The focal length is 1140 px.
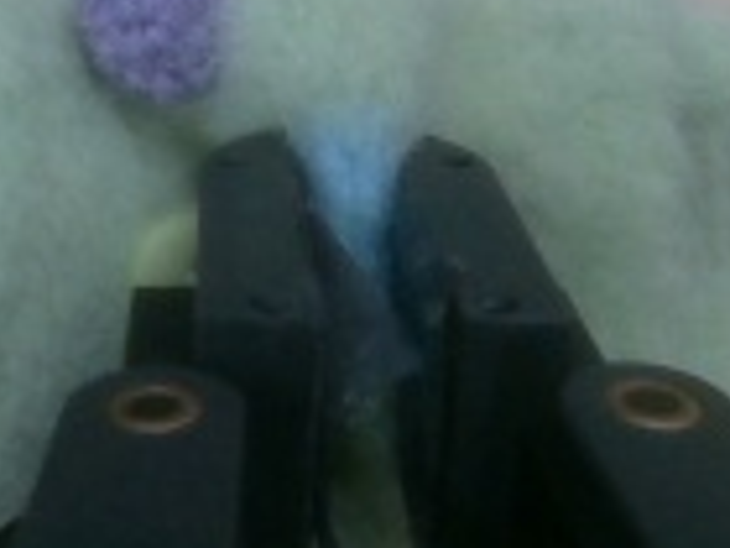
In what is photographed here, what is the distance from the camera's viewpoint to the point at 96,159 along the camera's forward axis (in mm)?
90

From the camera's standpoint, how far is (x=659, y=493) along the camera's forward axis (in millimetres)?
66

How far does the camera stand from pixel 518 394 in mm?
78

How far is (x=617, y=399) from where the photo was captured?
0.243 ft

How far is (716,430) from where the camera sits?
0.072 m

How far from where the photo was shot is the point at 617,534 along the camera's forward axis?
2.56 inches

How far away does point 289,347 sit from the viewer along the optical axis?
2.99 inches

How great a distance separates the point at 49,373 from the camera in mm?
86
